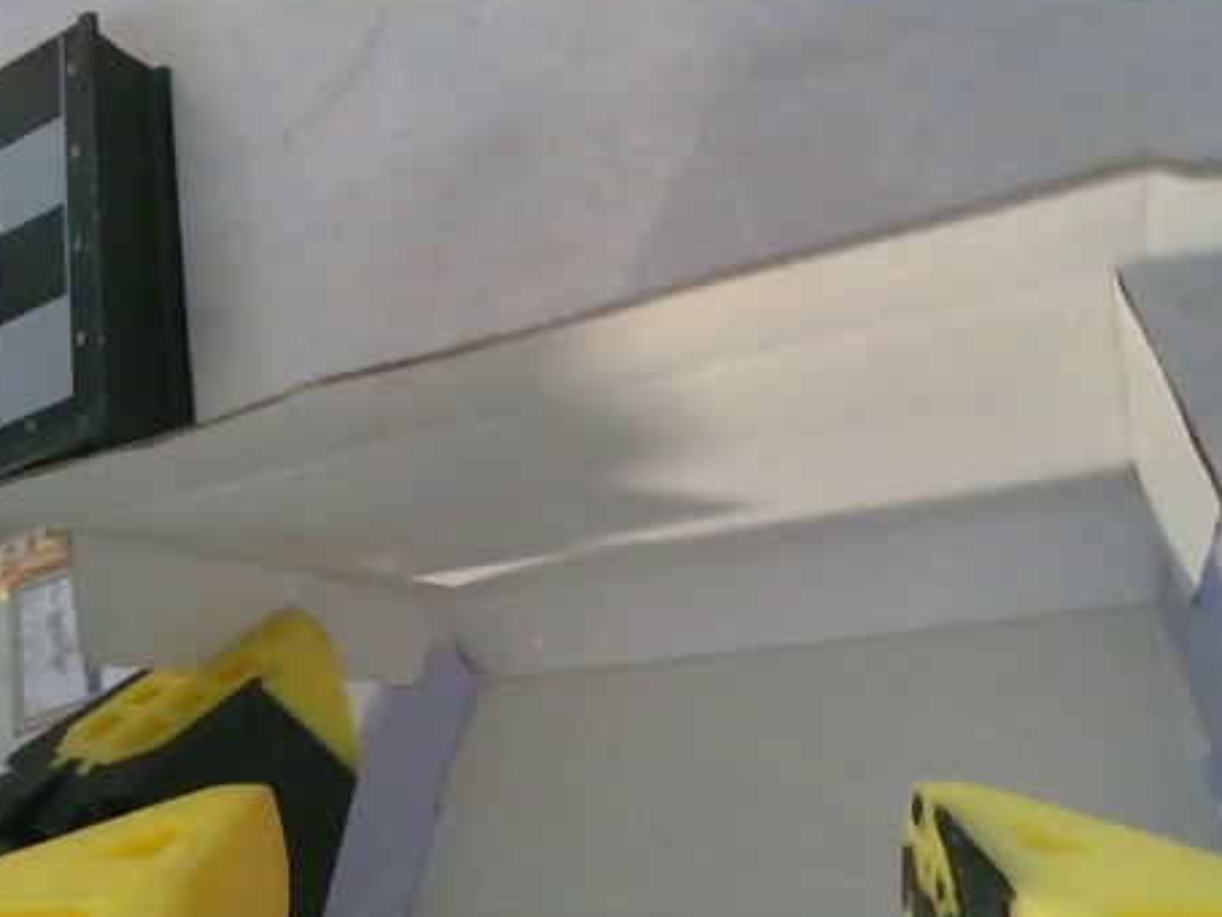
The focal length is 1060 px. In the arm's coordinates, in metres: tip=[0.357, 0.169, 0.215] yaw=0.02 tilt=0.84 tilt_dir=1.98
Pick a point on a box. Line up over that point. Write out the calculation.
Box: pixel (791, 543)
Going straight down, the gripper lands at: (899, 795)
Error right in the picture ~ -0.022 m
Error up in the picture ~ 0.067 m
Picture right, in the arm's axes = (cos(yaw), sin(yaw)) = (cos(0.02), sin(0.02)) = (1.000, 0.020)
Picture up, in the arm's axes = (-sin(yaw), cos(yaw)) = (-0.020, 1.000)
Move = error right * picture right + error up * picture up = -0.022 * (1.000, 0.020) + 0.067 * (-0.020, 1.000) = (-0.023, 0.067) m
New position = tip + move = (0.357, 0.169) + (-0.023, 0.067) = (0.334, 0.236) m
Length of the move = sqrt((-0.023)**2 + 0.067**2) = 0.071 m
Lined up before the move (within 0.02 m)? 0.071 >= 0.02, so no
